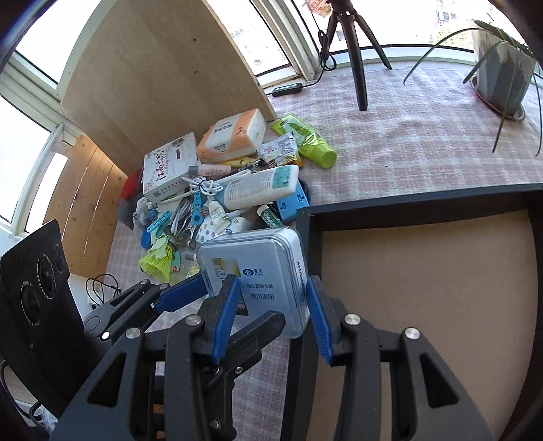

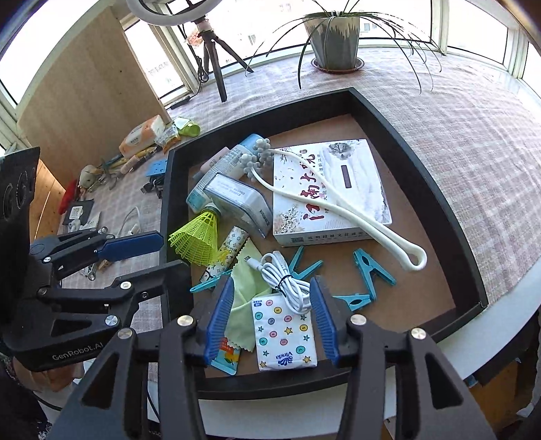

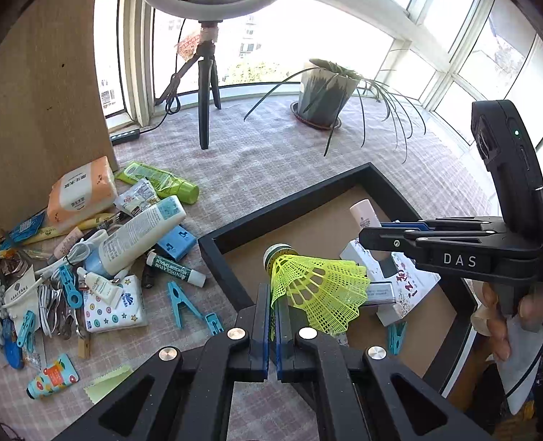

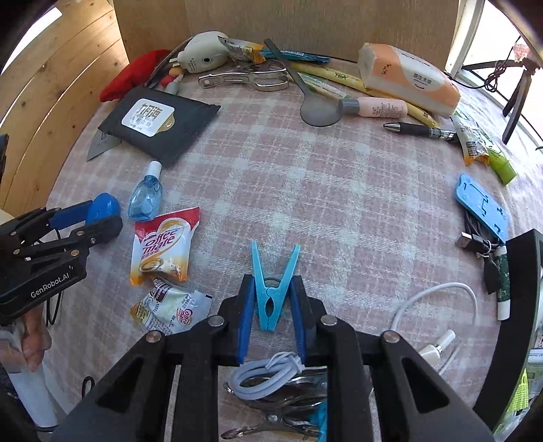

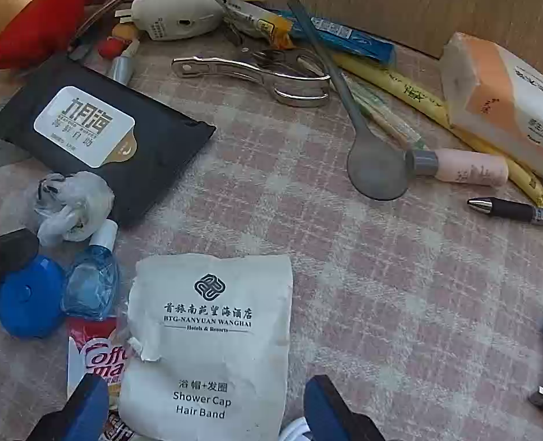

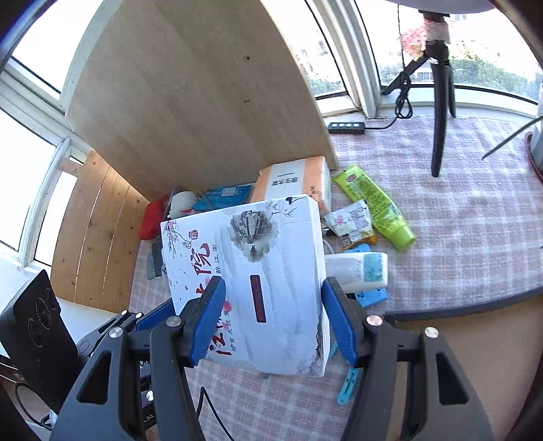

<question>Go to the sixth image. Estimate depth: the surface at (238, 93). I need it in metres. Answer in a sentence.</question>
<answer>The surface at (238, 93) appears at a camera distance of 0.229 m.</answer>
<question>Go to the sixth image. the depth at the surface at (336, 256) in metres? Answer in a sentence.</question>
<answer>The surface at (336, 256) appears at a camera distance of 0.227 m.</answer>
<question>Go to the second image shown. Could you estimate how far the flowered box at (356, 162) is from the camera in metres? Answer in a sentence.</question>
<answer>The estimated depth of the flowered box at (356, 162) from the camera is 0.220 m.</answer>
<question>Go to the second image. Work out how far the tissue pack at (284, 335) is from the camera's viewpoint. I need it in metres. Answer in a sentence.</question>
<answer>The distance from the camera to the tissue pack at (284, 335) is 0.169 m.</answer>
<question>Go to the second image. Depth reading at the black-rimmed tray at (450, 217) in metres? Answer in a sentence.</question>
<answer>The camera sees the black-rimmed tray at (450, 217) at a depth of 0.154 m.</answer>
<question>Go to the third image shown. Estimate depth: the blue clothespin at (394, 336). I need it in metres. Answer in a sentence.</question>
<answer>Measured from the camera, the blue clothespin at (394, 336) is 0.228 m away.</answer>
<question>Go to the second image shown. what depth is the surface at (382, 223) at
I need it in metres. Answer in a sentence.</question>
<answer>Along the camera's viewing axis, the surface at (382, 223) is 0.181 m out.</answer>
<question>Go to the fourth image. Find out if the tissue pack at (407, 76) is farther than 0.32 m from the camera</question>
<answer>No</answer>
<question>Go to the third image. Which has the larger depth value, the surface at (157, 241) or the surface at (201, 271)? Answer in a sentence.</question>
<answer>Of the two, the surface at (157, 241) and the surface at (201, 271), the farther is the surface at (201, 271).</answer>
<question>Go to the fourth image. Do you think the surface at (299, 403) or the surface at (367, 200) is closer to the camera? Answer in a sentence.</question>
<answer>Out of the surface at (299, 403) and the surface at (367, 200), closest to the camera is the surface at (299, 403).</answer>
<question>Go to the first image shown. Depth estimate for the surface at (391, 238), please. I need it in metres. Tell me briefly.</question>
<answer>The scene depth at the surface at (391, 238) is 0.192 m.</answer>
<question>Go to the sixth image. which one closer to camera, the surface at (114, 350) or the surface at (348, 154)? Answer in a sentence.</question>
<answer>Weighing the surface at (114, 350) against the surface at (348, 154) for camera distance, the nearer is the surface at (114, 350).</answer>
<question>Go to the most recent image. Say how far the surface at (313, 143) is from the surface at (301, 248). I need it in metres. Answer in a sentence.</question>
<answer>The distance separating the surface at (313, 143) and the surface at (301, 248) is roughly 0.213 m.</answer>
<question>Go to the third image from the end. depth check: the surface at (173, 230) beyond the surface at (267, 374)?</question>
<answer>Yes</answer>
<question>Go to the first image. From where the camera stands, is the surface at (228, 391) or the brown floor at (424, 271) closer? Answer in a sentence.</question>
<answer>Of the surface at (228, 391) and the brown floor at (424, 271), the lower depth value goes to the surface at (228, 391).</answer>
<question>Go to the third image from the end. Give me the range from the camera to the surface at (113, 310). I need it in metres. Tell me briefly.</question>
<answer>The surface at (113, 310) sits 0.136 m from the camera.</answer>
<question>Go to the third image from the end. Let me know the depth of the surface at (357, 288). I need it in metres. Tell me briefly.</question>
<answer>The scene depth at the surface at (357, 288) is 0.124 m.</answer>
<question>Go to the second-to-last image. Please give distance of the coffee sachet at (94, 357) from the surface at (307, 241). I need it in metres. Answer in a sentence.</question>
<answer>The surface at (307, 241) lies at a distance from the coffee sachet at (94, 357) of about 0.130 m.</answer>
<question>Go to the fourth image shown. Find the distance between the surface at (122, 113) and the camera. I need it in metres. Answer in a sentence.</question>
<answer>Looking through the camera, the surface at (122, 113) is about 0.179 m away.</answer>
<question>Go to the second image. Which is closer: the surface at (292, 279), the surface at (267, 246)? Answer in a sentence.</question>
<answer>The nearer to the camera, of the surface at (292, 279) and the surface at (267, 246), is the surface at (292, 279).</answer>
